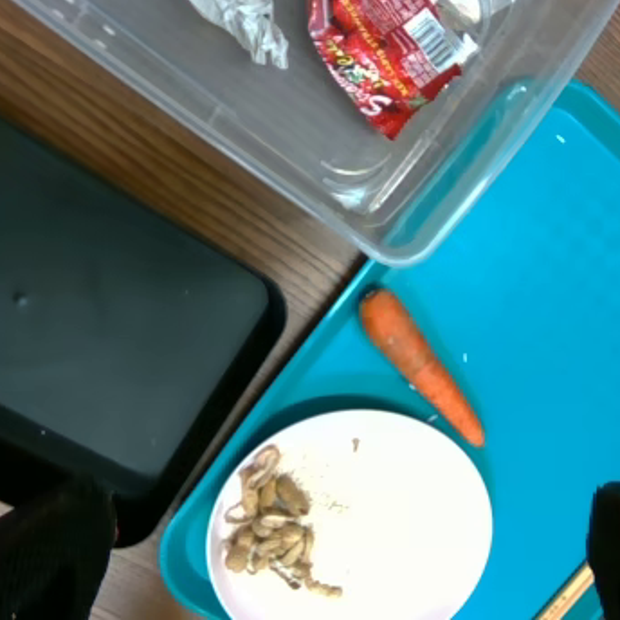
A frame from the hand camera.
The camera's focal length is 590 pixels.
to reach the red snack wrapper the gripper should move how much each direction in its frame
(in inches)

Right by 0.8 inches, up by 2.1 inches, forward by 10.6 inches

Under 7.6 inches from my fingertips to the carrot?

No

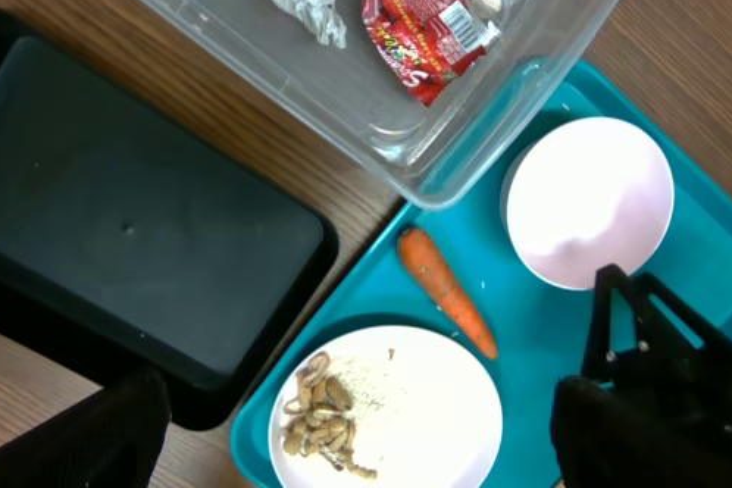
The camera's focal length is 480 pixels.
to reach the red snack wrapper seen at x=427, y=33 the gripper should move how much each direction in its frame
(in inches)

Right by 1.7 inches, up by 1.9 inches, forward by 10.5 inches

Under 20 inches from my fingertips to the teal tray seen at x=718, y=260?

Yes

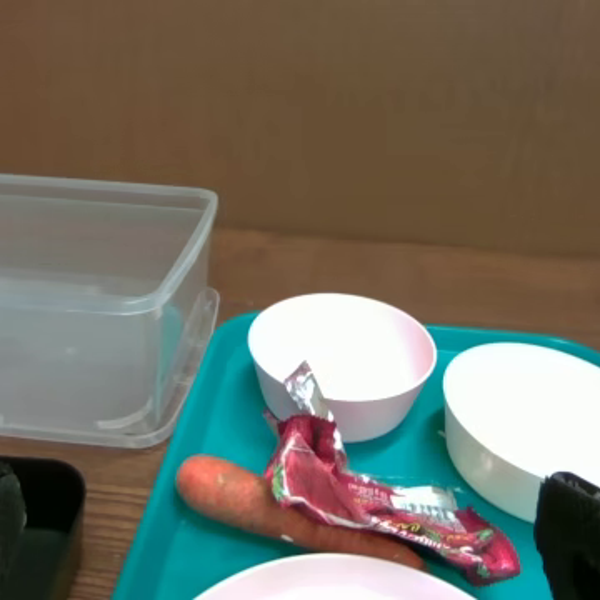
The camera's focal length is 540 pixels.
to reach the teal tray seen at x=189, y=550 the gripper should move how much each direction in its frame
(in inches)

Left by 1.8 inches, down by 6.1 inches, forward by 4.5 inches

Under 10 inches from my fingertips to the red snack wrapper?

Yes

